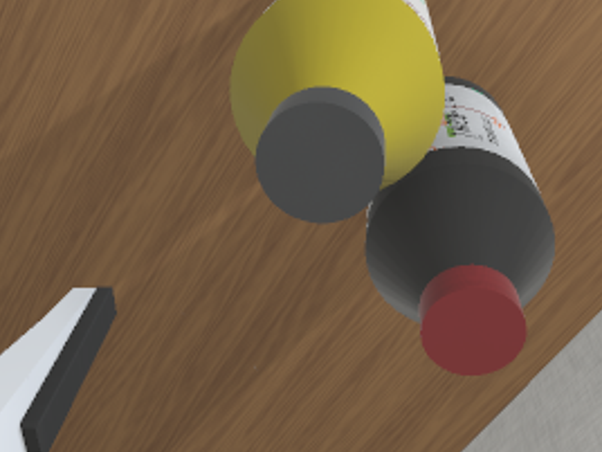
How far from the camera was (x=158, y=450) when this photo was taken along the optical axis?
1.486 ft

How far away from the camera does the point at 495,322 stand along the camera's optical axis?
197mm

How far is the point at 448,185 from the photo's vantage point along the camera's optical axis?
22.5 centimetres

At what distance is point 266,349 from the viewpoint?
1.342 ft

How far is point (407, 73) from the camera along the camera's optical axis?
0.190 m

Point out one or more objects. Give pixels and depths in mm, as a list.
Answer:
- bottle [344, 52]: 182 mm

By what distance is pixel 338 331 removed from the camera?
1.305 ft

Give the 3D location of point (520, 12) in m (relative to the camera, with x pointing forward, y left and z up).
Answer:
(0.310, -0.098, 0.095)

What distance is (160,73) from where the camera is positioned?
34.3 centimetres

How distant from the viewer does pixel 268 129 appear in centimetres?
16.2
